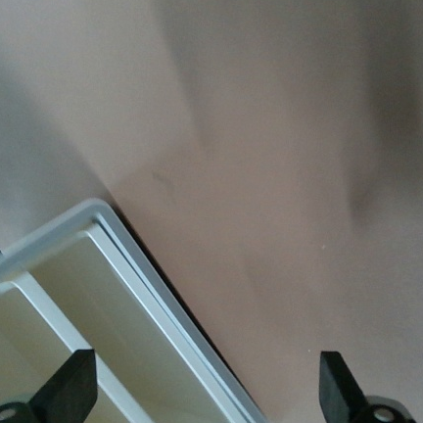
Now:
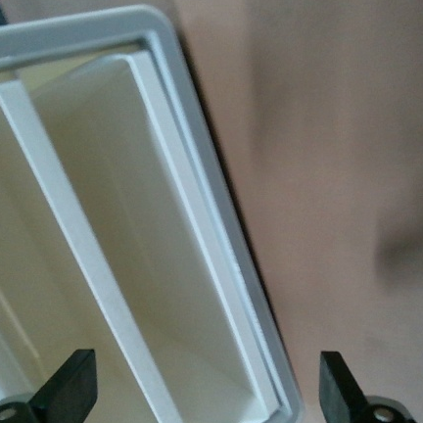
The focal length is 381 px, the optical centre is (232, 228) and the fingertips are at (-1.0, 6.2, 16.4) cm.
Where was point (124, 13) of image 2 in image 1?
[80, 211]
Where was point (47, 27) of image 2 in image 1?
[38, 238]
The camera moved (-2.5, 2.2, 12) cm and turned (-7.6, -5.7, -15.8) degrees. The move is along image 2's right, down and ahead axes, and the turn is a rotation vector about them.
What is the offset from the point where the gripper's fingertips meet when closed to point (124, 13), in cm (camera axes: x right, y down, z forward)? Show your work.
Same point in image 1: (80, 211)
Lens distortion: small
With the camera's turn undone = (80, 211) rotated by (7.6, 5.7, 15.8) degrees = (136, 126)
Disparity in y = 126 − 13 = 113 px
Pixels from centre = 126 − 228 = -102 px
Depth = (focal length × move down − pixels from centre × move ahead) ÷ disparity = (381 × 2.2 − (-102) × 12) ÷ 113 = (838.2 − (-1224)) ÷ 113 = 2062.2 ÷ 113 = 18.2 cm
Right of the camera = (x − centre x) × depth ÷ focal length = (124 − 232) × 18.2 ÷ 381 = -5.2 cm
Down from the camera = (y − centre y) × depth ÷ focal length = (13 − 228) × 18.2 ÷ 381 = -10.3 cm
From the fingertips = (right, down, depth) − fingertips = (-5.2, -10.3, 18.2) − (-1.0, 6.2, 16.4) = (-4.2, -16.5, 1.8) cm
Between the fingers? no
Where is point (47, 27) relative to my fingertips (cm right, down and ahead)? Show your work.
Same point in image 1: (38, 238)
Lens distortion: small
With the camera's turn undone = (38, 238) rotated by (7.6, 5.7, 15.8) degrees = (92, 142)
Disparity in y = 142 − 27 = 115 px
Pixels from centre = 142 − 228 = -86 px
Depth = (focal length × move down − pixels from centre × move ahead) ÷ disparity = (381 × 2.2 − (-86) × 12) ÷ 115 = (838.2 − (-1032)) ÷ 115 = 1870.2 ÷ 115 = 16.3 cm
Right of the camera = (x − centre x) × depth ÷ focal length = (47 − 232) × 16.3 ÷ 381 = -7.9 cm
Down from the camera = (y − centre y) × depth ÷ focal length = (27 − 228) × 16.3 ÷ 381 = -8.6 cm
From the fingertips = (right, down, depth) − fingertips = (-7.9, -8.6, 16.3) − (-1.0, 6.2, 16.4) = (-6.9, -14.8, -0.1) cm
Between the fingers? no
